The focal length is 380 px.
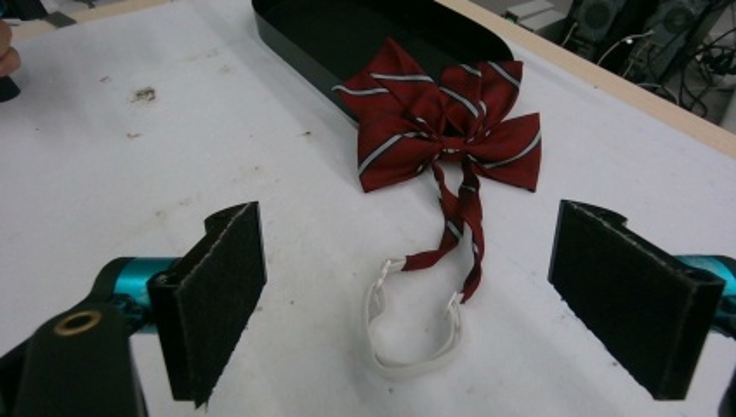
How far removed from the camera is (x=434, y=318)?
0.666 feet

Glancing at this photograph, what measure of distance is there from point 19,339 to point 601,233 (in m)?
0.264

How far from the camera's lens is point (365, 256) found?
227 millimetres

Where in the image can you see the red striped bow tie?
(443,125)

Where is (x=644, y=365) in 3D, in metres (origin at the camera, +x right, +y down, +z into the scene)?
(0.053, 0.030, 0.072)

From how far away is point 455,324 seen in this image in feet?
0.656

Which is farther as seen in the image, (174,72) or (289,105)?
(174,72)

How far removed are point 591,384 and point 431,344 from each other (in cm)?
7.8

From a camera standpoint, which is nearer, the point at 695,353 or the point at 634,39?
the point at 695,353

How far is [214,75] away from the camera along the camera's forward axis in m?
0.350

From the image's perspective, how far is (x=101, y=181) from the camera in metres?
0.265

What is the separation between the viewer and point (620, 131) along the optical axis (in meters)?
0.302

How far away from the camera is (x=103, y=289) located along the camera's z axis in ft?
0.237

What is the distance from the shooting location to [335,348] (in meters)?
0.193

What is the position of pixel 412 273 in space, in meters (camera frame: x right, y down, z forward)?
(0.026, 0.038, 0.220)

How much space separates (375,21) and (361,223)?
275 millimetres

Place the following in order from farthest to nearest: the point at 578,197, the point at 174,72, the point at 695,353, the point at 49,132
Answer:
the point at 174,72 → the point at 49,132 → the point at 578,197 → the point at 695,353

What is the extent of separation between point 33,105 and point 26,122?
0.026 meters
